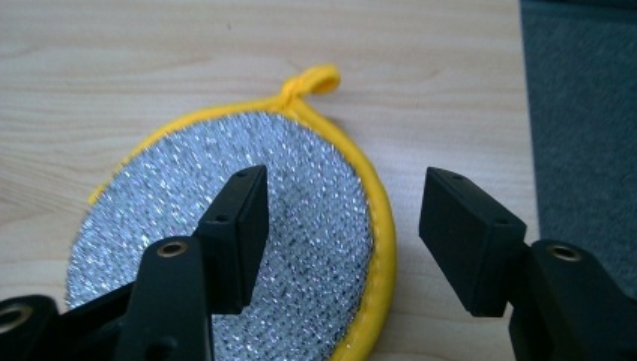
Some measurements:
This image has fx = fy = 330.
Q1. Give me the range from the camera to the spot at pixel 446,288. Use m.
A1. About 0.124 meters.

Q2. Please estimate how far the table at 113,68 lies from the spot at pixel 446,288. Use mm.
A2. I get 204 millimeters.

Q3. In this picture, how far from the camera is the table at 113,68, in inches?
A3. Roughly 7.2 inches from the viewpoint.

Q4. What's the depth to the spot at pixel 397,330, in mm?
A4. Approximately 120 millimeters.

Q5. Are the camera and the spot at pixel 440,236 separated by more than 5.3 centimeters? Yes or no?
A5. yes

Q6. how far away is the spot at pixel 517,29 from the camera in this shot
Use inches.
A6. That's 6.6 inches.

